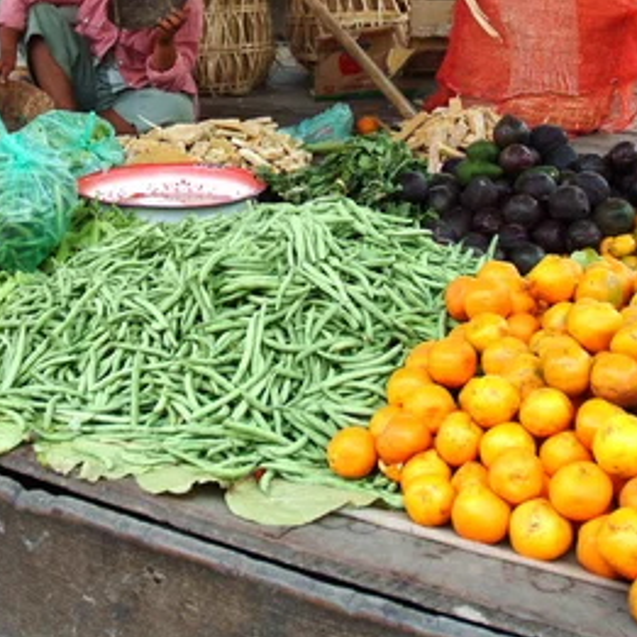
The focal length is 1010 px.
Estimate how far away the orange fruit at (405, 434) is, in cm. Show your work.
Edges: (376, 453), (426, 423)
Actual size ≈ 10.1 cm
Size in pixels = sqrt((426 - 376)^2 + (453 - 423)^2) = 58 px
Depth = focal length * actual size / size in pixels = 1010 * 10.1 / 58 = 175.9 cm
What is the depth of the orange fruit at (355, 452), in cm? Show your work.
Edges: (351, 426), (351, 480)
Actual size ≈ 9.5 cm
Size in pixels = 480 - 426 = 54 px
Depth = focal length * actual size / size in pixels = 1010 * 9.5 / 54 = 177.7 cm
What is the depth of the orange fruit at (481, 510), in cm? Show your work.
Edges: (481, 483), (481, 543)
Actual size ≈ 9.4 cm
Size in pixels = 543 - 483 = 60 px
Depth = focal length * actual size / size in pixels = 1010 * 9.4 / 60 = 158.2 cm
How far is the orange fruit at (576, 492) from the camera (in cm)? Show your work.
Edges: (547, 491), (614, 492)
Actual size ≈ 10.2 cm
Size in pixels = sqrt((614 - 547)^2 + (492 - 491)^2) = 67 px
Depth = focal length * actual size / size in pixels = 1010 * 10.2 / 67 = 153.8 cm
